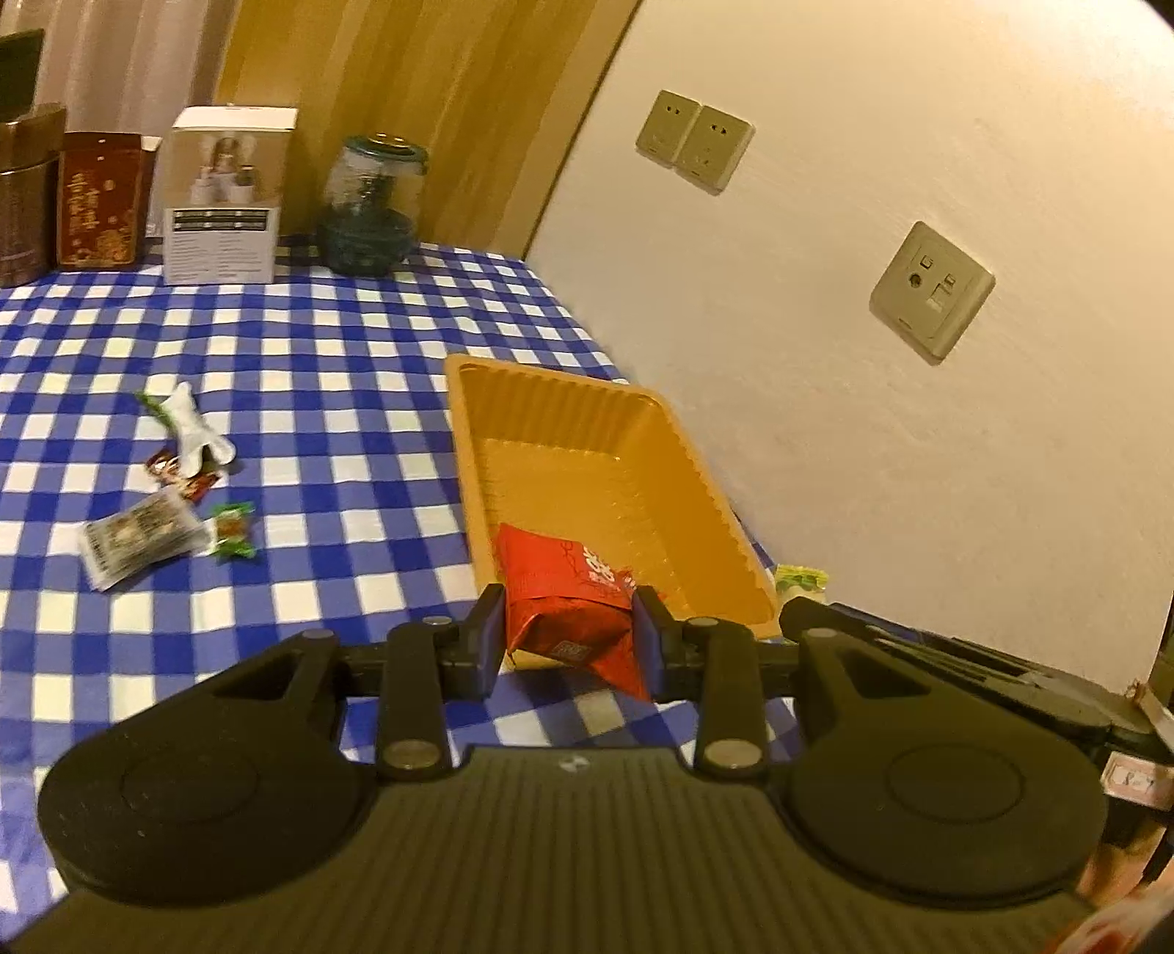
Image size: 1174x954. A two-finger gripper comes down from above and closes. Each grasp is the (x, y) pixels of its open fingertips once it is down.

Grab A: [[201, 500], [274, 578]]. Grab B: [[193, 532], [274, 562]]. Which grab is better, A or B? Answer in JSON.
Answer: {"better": "A", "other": "blocked"}

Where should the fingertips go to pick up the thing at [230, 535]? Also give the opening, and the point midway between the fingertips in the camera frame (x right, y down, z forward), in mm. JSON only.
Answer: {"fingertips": [[233, 498], [236, 580]], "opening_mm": 67, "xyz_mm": [-215, 48, 300]}

